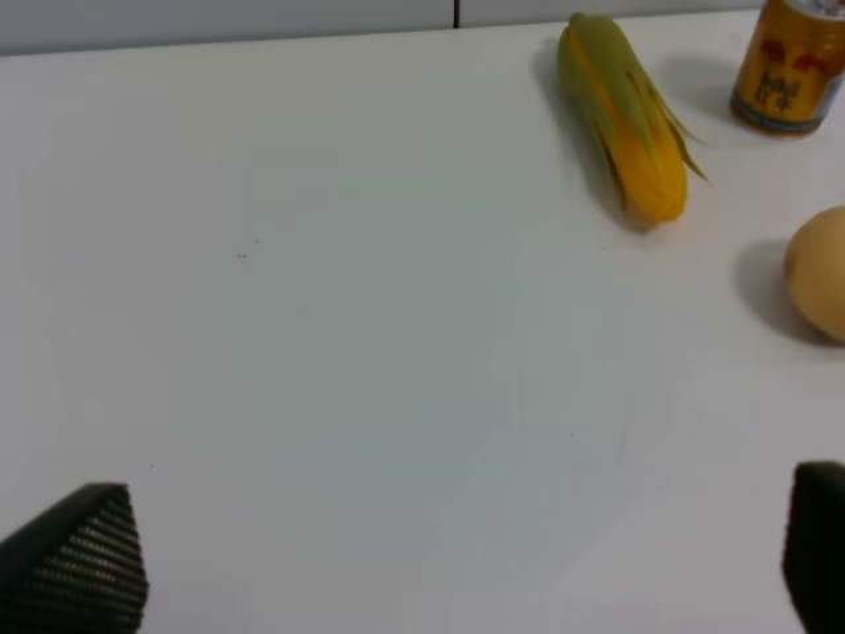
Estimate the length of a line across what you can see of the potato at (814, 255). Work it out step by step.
Physical span ≈ 6.2 cm
Edges: (814, 217), (814, 326)
Apparent span = 326 − 217 = 109 px
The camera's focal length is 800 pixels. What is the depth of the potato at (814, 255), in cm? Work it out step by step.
Depth = focal length × physical span / apparent span = 800 × 6.2 / 109 = 45.5 cm
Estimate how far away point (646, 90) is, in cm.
51.1
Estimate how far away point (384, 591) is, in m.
0.35
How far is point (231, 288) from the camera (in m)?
0.47
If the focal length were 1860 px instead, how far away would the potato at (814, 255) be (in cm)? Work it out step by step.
Depth = focal length × physical span / apparent span = 1860 × 6.2 / 109 = 105.8 cm
